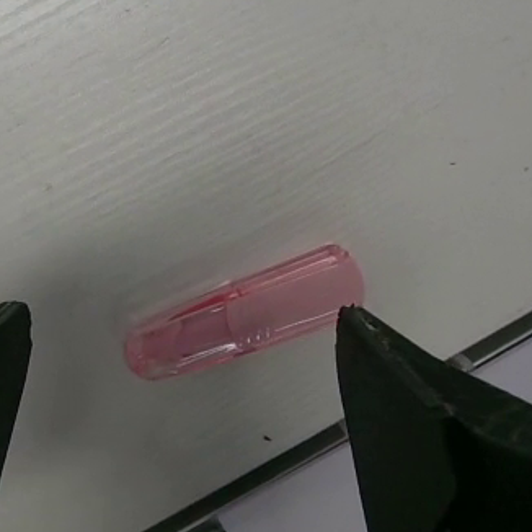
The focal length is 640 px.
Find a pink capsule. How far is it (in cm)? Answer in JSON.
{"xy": [257, 312], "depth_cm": 21.8}
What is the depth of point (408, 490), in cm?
9.5
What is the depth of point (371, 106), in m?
0.218
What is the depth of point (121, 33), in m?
0.199
